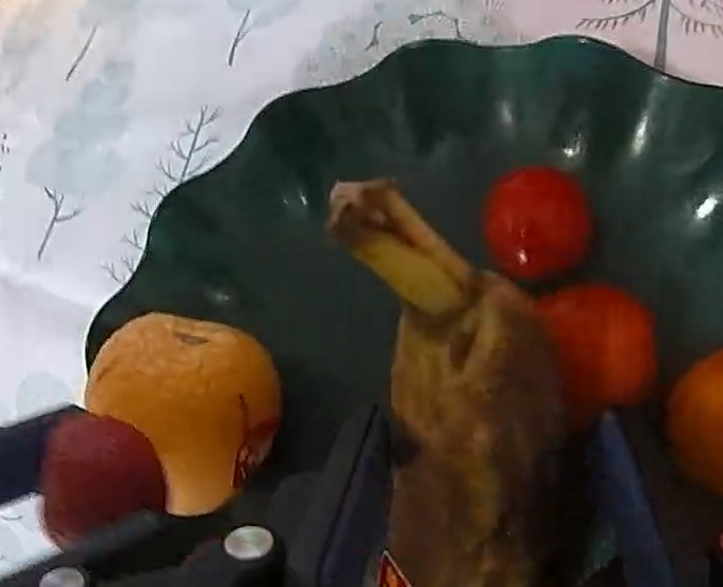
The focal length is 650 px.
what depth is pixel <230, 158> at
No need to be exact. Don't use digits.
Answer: Two hundred millimetres
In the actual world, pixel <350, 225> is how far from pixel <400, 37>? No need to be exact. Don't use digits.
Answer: One hundred forty-seven millimetres
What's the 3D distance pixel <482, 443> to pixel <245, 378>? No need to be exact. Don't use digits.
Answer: Seventy-four millimetres
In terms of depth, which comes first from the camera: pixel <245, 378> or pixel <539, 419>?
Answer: Pixel <539, 419>
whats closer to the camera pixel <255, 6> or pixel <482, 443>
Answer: Pixel <482, 443>
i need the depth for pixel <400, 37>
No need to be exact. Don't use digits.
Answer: Two hundred eighteen millimetres
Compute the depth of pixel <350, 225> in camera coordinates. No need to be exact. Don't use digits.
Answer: Ninety-six millimetres
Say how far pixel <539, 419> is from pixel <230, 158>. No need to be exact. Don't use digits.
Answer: One hundred thirty-two millimetres
